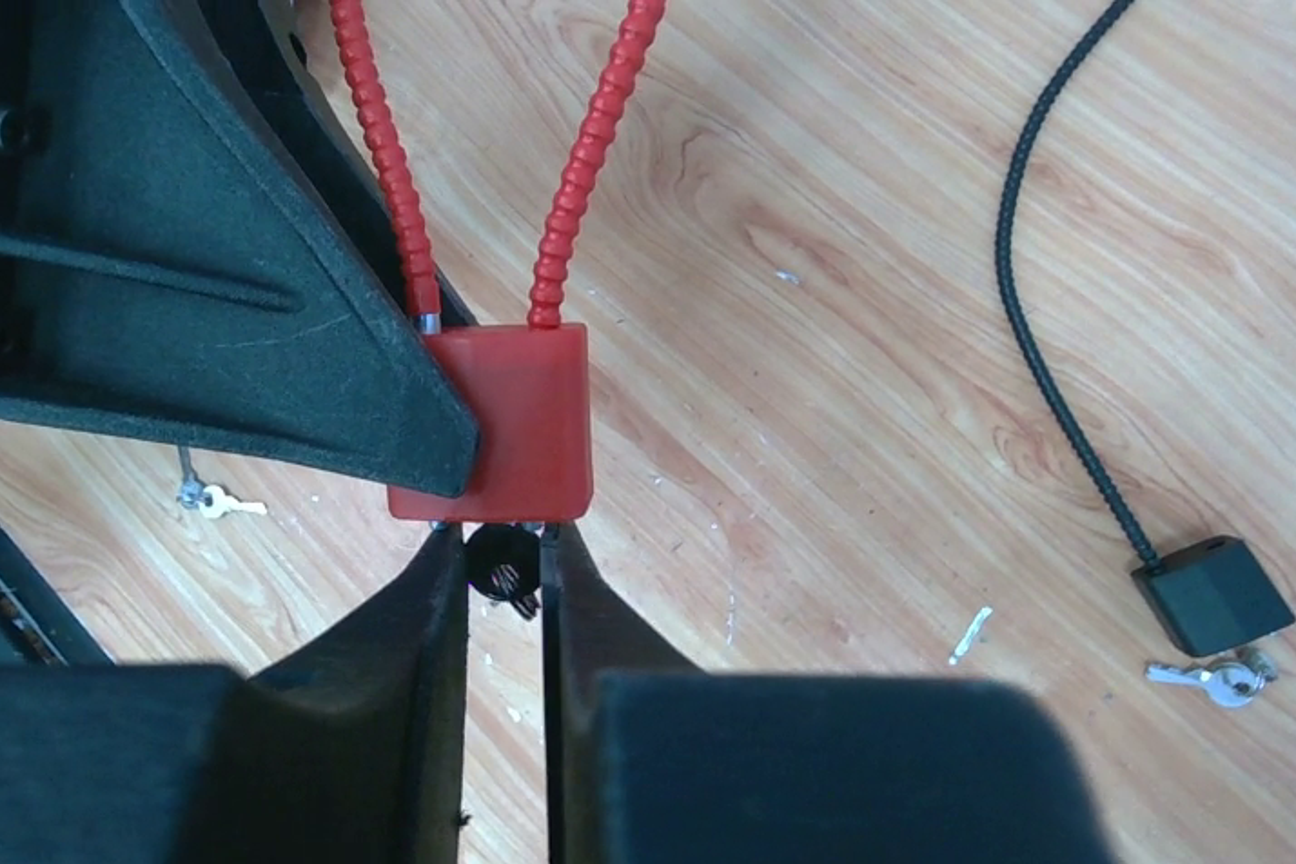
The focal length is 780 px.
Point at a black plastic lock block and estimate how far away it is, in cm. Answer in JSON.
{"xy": [1211, 594], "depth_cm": 26.5}
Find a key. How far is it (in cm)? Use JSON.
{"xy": [216, 500], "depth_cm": 37.6}
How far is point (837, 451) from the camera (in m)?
0.312
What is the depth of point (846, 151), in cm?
31.2
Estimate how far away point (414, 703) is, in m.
0.084
